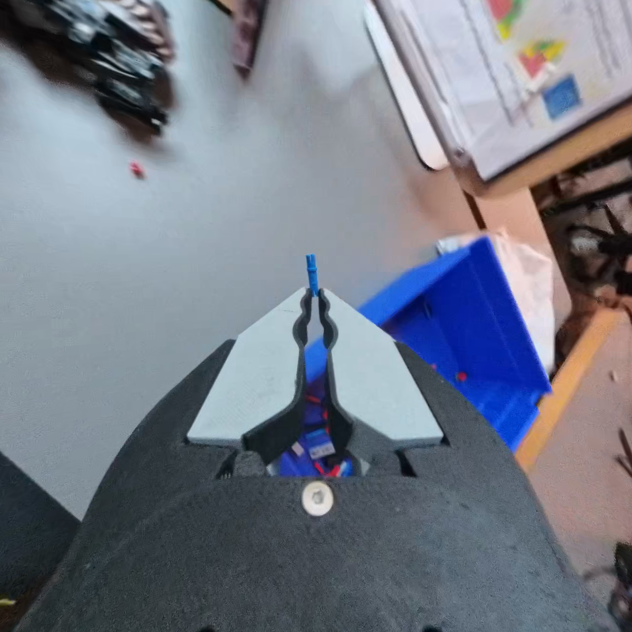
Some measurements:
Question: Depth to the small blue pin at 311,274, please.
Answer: 147 mm

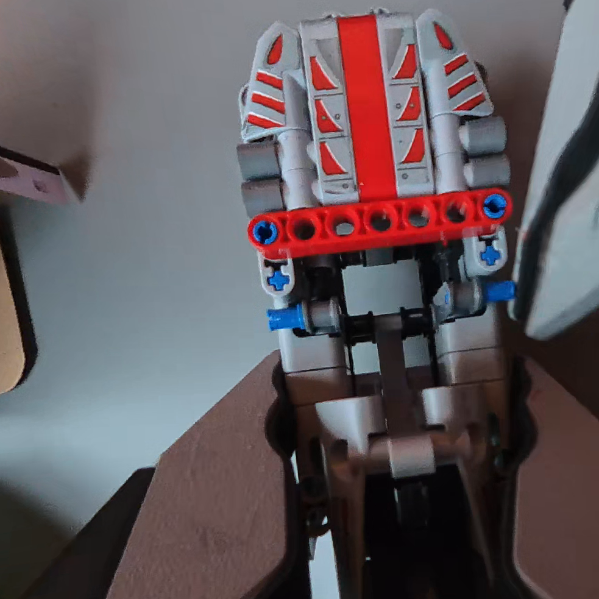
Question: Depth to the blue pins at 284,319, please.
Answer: 115 mm

